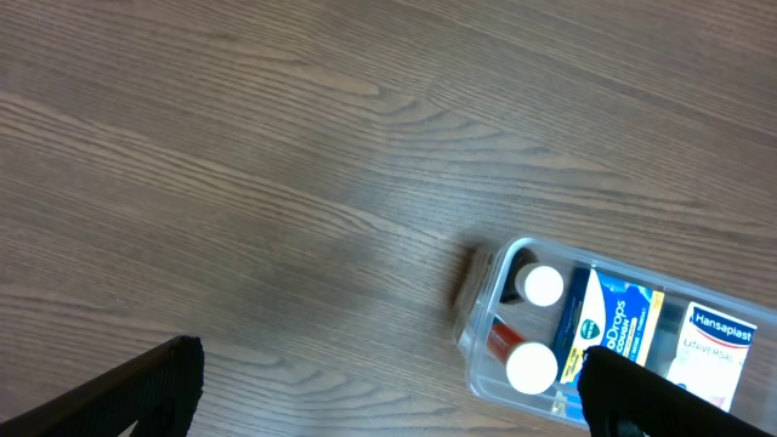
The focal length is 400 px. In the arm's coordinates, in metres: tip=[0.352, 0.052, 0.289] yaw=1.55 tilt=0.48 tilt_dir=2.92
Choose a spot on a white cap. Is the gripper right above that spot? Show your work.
White cap: at (529, 365)
Going straight down, the gripper lands at: (357, 258)
Gap right in the picture ≈ 0.112 m
Gap up in the picture ≈ -0.060 m
Picture right, in the arm's axes = (cos(yaw), sin(yaw)) = (cos(1.55), sin(1.55)) = (0.021, 1.000)
Picture up, in the arm's axes = (-sin(yaw), cos(yaw)) = (-1.000, 0.021)
Move = gap right × picture right + gap up × picture up = 0.112 × (0.021, 1.000) + (-0.060) × (-1.000, 0.021) = (0.062, 0.111) m
Target = tip + move = (0.352, 0.052) + (0.062, 0.111) = (0.414, 0.163) m
Distance to move = √(0.062² + 0.111²) = 0.127 m
Lined up (within 0.02 m)? 0.127 ≥ 0.02, so no
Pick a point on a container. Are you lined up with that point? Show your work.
Container: at (532, 319)
Going straight down, the gripper lands at: (357, 258)
Gap right in the picture ≈ 0.180 m
Gap up in the picture ≈ -0.063 m
Picture right, in the arm's axes = (cos(yaw), sin(yaw)) = (cos(1.55), sin(1.55)) = (0.021, 1.000)
Picture up, in the arm's axes = (-sin(yaw), cos(yaw)) = (-1.000, 0.021)
Move = gap right × picture right + gap up × picture up = 0.180 × (0.021, 1.000) + (-0.063) × (-1.000, 0.021) = (0.067, 0.179) m
Target = tip + move = (0.352, 0.052) + (0.067, 0.179) = (0.419, 0.231) m
Distance to move = √(0.067² + 0.179²) = 0.191 m
Lined up (within 0.02 m)? 0.191 ≥ 0.02, so no
